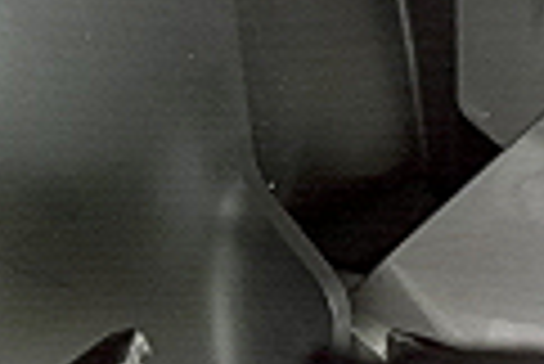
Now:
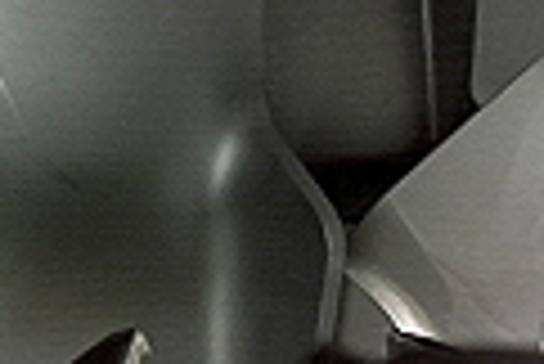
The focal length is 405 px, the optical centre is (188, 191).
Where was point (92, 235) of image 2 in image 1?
[96, 325]
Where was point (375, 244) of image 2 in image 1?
[374, 301]
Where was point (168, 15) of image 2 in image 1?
[149, 97]
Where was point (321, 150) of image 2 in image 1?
[313, 184]
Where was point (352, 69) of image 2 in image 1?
[337, 99]
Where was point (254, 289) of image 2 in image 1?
[259, 349]
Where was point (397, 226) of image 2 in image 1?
[395, 284]
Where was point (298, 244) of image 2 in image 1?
[300, 307]
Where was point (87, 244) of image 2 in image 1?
[92, 335]
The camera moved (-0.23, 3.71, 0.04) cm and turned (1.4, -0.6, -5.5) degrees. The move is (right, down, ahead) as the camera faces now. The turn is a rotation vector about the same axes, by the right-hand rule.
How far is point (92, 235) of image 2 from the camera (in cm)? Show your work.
Match in image 1: (96, 325)
Lens distortion: small
With the camera's turn undone = (96, 325) rotated by (-1.4, 0.6, 5.5) degrees = (87, 326)
Disparity in y = 326 - 235 = 91 px
Pixels from centre = 326 - 191 = 135 px
Depth = (focal length · move down - pixels from centre · move ahead) / disparity = (405 · 3.71 - 135 · 0.04) / 91 = (1502.55 - 5.4) / 91 = 1497.15 / 91 = 16.5 cm
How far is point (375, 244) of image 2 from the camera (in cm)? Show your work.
Match in image 1: (374, 301)
Lens distortion: small
With the camera's turn undone = (374, 301) rotated by (-1.4, 0.6, 5.5) degrees = (369, 330)
Disparity in y = 330 - 244 = 86 px
Pixels from centre = 330 - 191 = 139 px
Depth = (focal length · move down - pixels from centre · move ahead) / disparity = (405 · 3.71 - 139 · 0.04) / 86 = (1502.55 - 5.56) / 86 = 1496.99 / 86 = 17.4 cm
